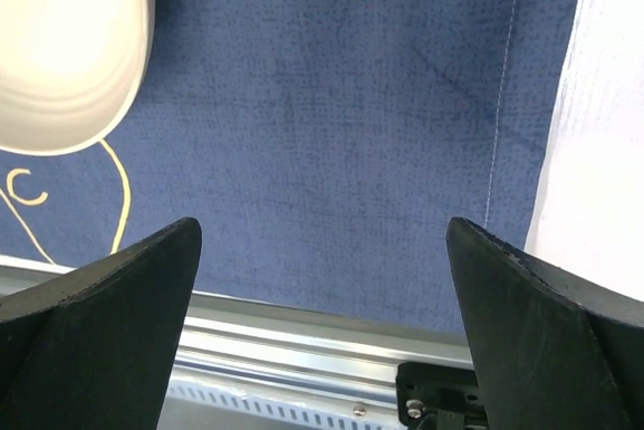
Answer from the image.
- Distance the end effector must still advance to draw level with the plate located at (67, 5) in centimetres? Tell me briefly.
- Something like 10.2 cm.
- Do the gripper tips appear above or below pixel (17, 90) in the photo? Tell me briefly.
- The gripper tips appear below pixel (17, 90) in the photo.
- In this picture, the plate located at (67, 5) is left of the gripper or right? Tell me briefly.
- Left for the plate located at (67, 5).
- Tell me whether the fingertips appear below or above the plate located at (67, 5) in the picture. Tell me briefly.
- In the picture, the fingertips are below the plate located at (67, 5).
